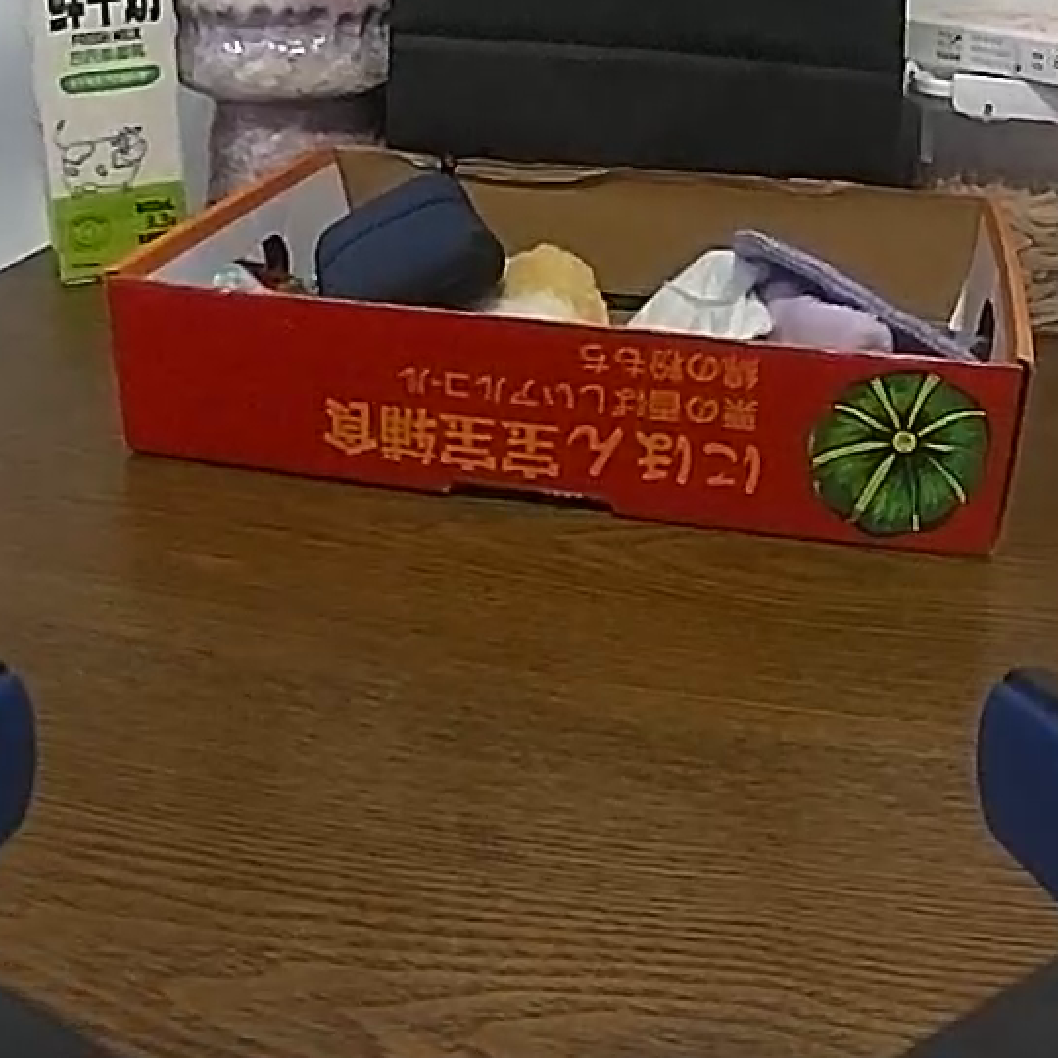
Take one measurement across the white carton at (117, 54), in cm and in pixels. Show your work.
Physical size ≈ 7.4 cm
Opposite edges: (33, 60), (174, 51)
Size in pixels = √((174 − 33)² + (60 − 51)²) = 141 px
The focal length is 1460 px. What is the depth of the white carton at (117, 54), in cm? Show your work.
Depth = focal length × physical size ÷ size in pixels = 1460 × 7.4 ÷ 141 = 76.6 cm
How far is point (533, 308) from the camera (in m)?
0.56
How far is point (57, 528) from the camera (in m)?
0.50
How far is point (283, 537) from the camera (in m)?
0.49
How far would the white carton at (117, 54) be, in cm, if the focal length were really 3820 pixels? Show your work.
Depth = focal length × physical size ÷ size in pixels = 3820 × 7.4 ÷ 141 = 200.5 cm
